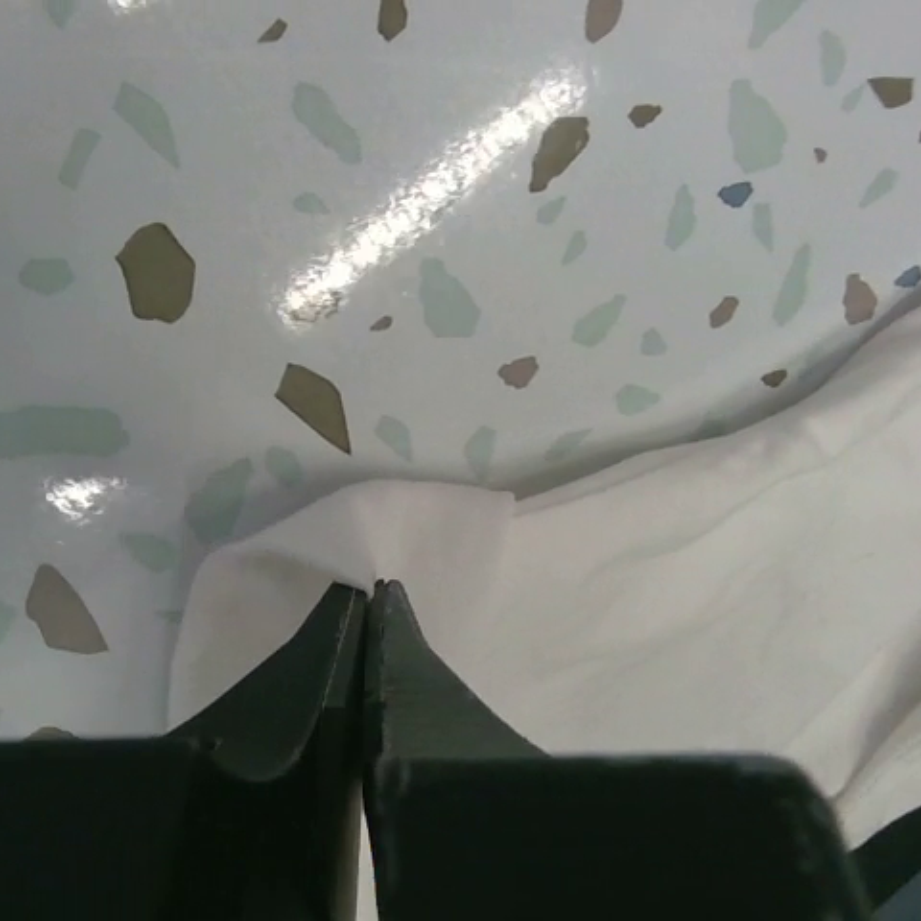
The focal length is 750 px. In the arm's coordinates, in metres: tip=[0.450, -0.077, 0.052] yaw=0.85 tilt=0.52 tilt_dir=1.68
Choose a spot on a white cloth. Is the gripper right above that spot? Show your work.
White cloth: pixel (785, 586)
Where the gripper would land: (320, 505)
Gap right in the image ≈ 0.172 m
Gap up in the image ≈ -0.069 m
Image right, in the arm's axes = (cos(yaw), sin(yaw)) = (cos(0.85), sin(0.85)) = (0.660, 0.751)
Image up, in the arm's axes = (-sin(yaw), cos(yaw)) = (-0.751, 0.660)
Move = gap right × image right + gap up × image up = 0.172 × (0.660, 0.751) + (-0.069) × (-0.751, 0.660) = (0.165, 0.084) m
Goal = tip + move = (0.450, -0.077) + (0.165, 0.084) = (0.615, 0.007) m
Length of the move = √(0.165² + 0.084²) = 0.185 m
Lined up (within 0.02 m)? 0.185 ≥ 0.02, so no
